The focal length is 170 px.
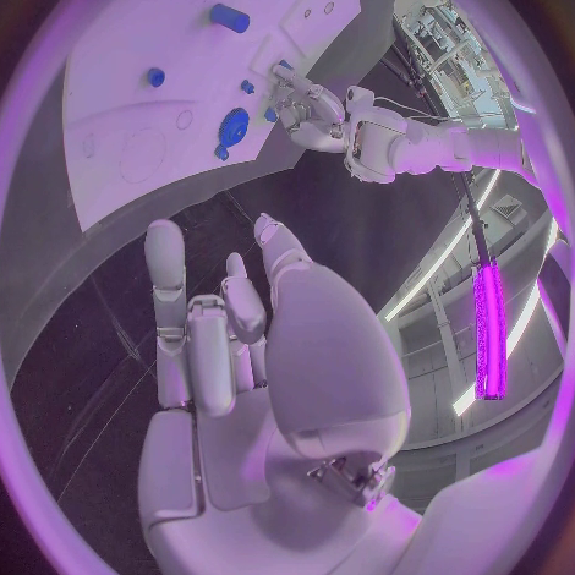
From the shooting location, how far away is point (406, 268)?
3.519 feet

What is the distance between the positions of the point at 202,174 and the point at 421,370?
3.202 meters

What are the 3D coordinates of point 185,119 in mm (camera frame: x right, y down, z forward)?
(-126, -169, 139)

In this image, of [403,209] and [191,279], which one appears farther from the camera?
[403,209]

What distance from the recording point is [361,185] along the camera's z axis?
913mm

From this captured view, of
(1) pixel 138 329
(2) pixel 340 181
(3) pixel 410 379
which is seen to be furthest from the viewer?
(3) pixel 410 379

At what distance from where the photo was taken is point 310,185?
945mm

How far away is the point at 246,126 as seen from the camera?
8.92 inches

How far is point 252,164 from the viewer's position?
1.311 feet

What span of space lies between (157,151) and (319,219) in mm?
972

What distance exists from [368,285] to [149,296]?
130.2 cm

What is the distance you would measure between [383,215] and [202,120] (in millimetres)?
1137

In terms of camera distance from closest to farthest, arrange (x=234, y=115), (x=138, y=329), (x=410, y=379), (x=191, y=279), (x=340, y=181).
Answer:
1. (x=234, y=115)
2. (x=138, y=329)
3. (x=191, y=279)
4. (x=340, y=181)
5. (x=410, y=379)

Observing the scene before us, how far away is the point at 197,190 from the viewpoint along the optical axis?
279 millimetres

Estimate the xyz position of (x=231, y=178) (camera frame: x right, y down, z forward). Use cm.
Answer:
(-13.8, -22.0, 36.3)

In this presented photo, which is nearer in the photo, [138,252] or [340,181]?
[138,252]

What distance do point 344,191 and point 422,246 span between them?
73.3cm

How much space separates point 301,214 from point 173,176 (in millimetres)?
885

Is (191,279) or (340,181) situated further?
(340,181)

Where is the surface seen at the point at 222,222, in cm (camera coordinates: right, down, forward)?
(-35.6, -28.8, 82.8)

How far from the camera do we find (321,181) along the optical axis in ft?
3.060

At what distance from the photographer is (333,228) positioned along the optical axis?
1.020m

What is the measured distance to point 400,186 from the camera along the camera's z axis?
89.6 cm
